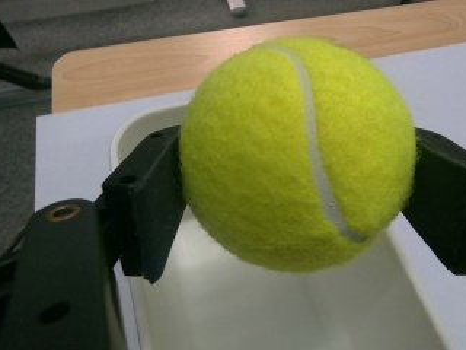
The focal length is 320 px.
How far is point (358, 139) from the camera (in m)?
0.060
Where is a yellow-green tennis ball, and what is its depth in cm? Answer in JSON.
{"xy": [297, 145], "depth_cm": 5.9}
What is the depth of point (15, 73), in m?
1.005
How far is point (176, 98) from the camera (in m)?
0.259
